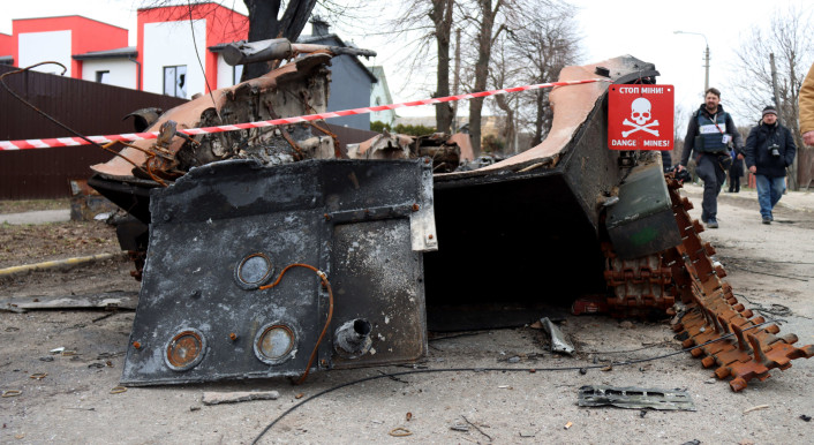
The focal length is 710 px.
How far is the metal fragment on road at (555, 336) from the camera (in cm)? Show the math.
Edge pixels: (543, 317), (570, 355)
Actual size ≈ 26.3 cm
Size in pixels = √((570 − 543)² + (355 − 317)²) = 47 px
Depth = focal length × actual size ÷ size in pixels = 710 × 26.3 ÷ 47 = 397.3 cm
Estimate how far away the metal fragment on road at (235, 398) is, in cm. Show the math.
Edge pixels: (201, 398), (279, 397)
Actual size ≈ 33.8 cm
Size in pixels = √((279 − 201)² + (398 − 397)²) = 78 px
Depth = focal length × actual size ÷ size in pixels = 710 × 33.8 ÷ 78 = 307.7 cm
